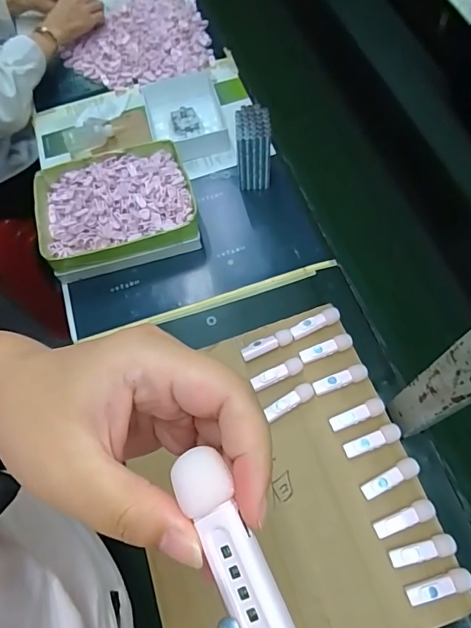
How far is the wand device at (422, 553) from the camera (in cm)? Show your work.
Endpoints: (389, 558), (455, 542)
Actual size ~ 6.7 cm
Size in the image = sqrt((455 - 389)**2 + (558 - 542)**2) = 68 px
Focal length ~ 440 px
Distance from the camera = focal length * actual size / size in the image = 440 * 6.7 / 68 = 43.4 cm
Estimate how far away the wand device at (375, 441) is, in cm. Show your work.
Endpoints: (344, 453), (399, 429)
Actual size ~ 6.5 cm
Size in the image = sqrt((399 - 344)**2 + (453 - 429)**2) = 60 px
Distance from the camera = focal length * actual size / size in the image = 440 * 6.5 / 60 = 47.7 cm
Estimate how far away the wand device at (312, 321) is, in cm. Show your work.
Endpoints: (291, 333), (339, 311)
Actual size ~ 6.5 cm
Size in the image = sqrt((339 - 291)**2 + (333 - 311)**2) = 53 px
Distance from the camera = focal length * actual size / size in the image = 440 * 6.5 / 53 = 54.0 cm
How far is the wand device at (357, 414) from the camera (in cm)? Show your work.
Endpoints: (331, 427), (383, 403)
Actual size ~ 6.4 cm
Size in the image = sqrt((383 - 331)**2 + (427 - 403)**2) = 57 px
Distance from the camera = focal length * actual size / size in the image = 440 * 6.4 / 57 = 49.4 cm
